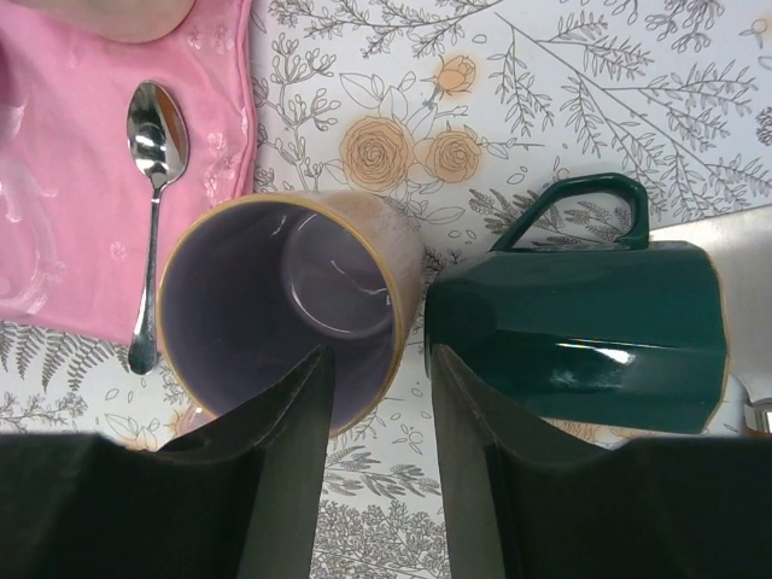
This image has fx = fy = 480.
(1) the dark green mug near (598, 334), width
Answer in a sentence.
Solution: In reality, the dark green mug near (598, 334) is 10.7 cm wide.
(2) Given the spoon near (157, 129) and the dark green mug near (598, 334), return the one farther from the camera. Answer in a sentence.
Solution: Of the spoon near (157, 129) and the dark green mug near (598, 334), the one sitting further away is the spoon.
